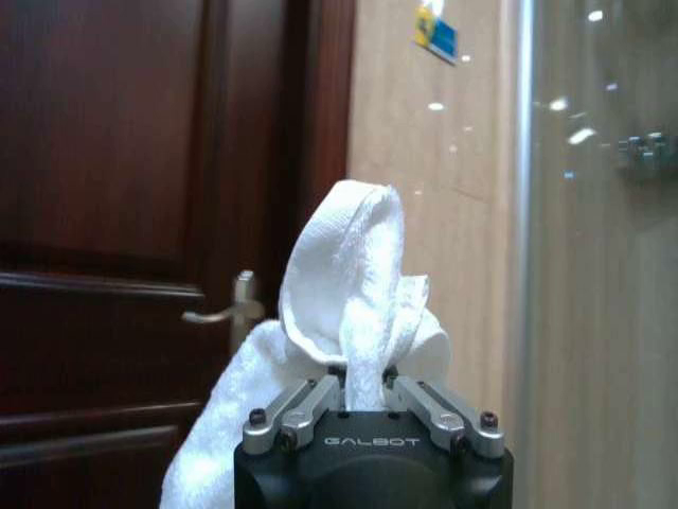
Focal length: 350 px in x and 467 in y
Along the camera's optical axis, how much farther is the point at [236, 151] than the towel at [351, 287]?
A) 0.260m
B) 0.763m
C) 1.309m
D) 0.445m
D
The point at [583, 329] from the towel at [351, 287], distance?
A) 0.437m
B) 0.791m
B
Measure the point at [612, 299] to the point at [213, 226], straight line.
A) 0.460m
B) 1.467m
C) 0.822m
C
